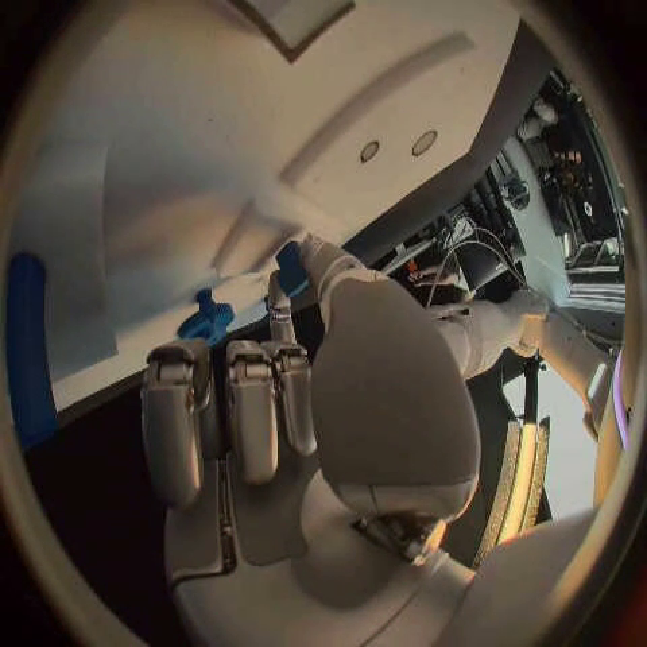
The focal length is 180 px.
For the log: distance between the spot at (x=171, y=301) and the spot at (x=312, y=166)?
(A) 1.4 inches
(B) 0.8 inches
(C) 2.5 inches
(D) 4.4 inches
D
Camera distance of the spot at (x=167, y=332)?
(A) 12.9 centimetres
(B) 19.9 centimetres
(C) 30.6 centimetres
A
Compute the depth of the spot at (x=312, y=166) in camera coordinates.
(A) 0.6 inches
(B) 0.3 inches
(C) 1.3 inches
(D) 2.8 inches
D
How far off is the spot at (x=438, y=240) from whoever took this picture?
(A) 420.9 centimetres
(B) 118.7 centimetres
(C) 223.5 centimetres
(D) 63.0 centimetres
B
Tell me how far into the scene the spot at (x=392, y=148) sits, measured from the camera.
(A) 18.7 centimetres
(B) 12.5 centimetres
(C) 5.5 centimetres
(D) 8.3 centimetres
D
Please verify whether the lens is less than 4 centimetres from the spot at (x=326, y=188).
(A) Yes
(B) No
B
